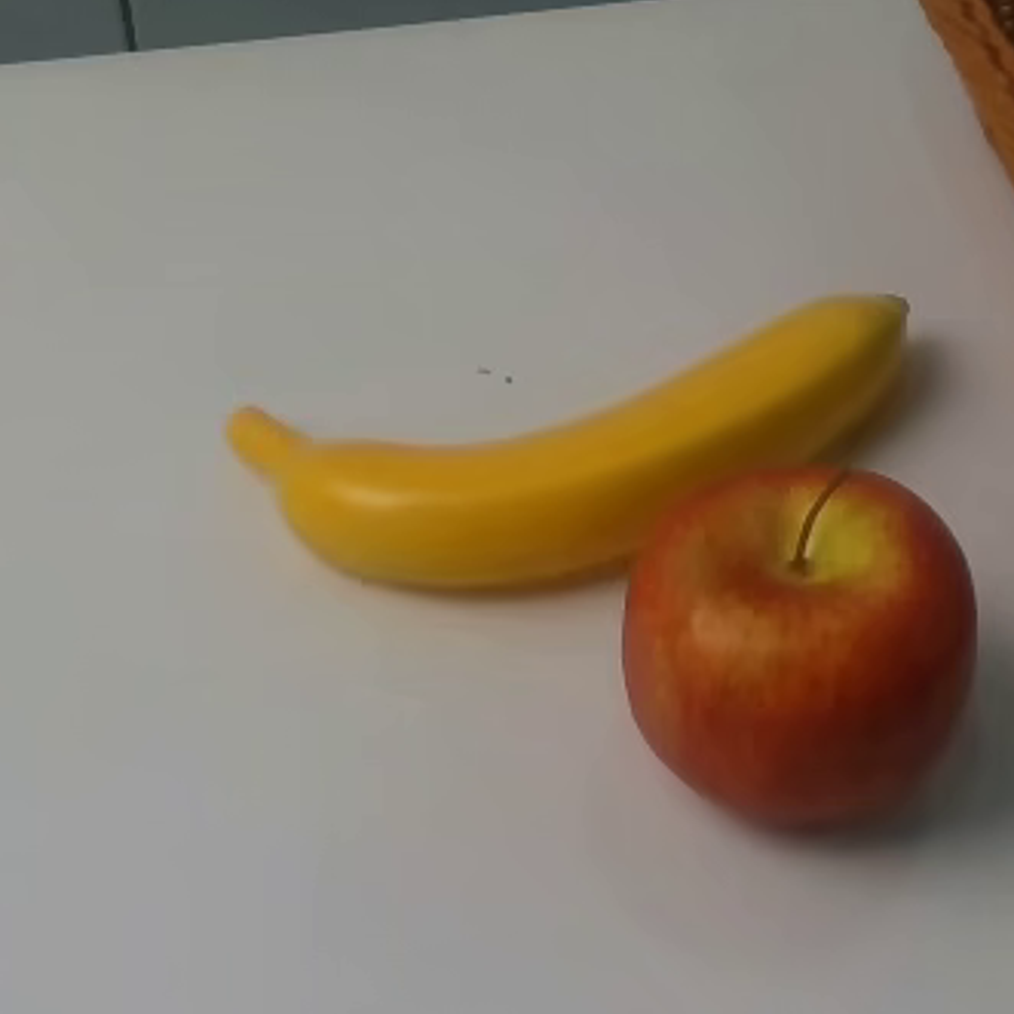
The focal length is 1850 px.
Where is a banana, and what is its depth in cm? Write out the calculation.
Pixel: (556, 503)
Edges: (286, 516), (876, 405)
Apparent size = √((876 − 286)² + (516 − 405)²) = 600 px
Real size ≈ 16.8 cm
Distance = focal length × real size / apparent size = 1850 × 16.8 / 600 = 51.8 cm
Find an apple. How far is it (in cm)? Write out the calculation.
Pixel: (801, 598)
Edges: (799, 470), (799, 825)
Apparent size = 825 − 470 = 355 px
Real size ≈ 8.1 cm
Distance = focal length × real size / apparent size = 1850 × 8.1 / 355 = 42.2 cm
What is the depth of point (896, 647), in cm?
39.4
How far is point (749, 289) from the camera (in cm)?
56.8
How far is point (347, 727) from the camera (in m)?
0.47
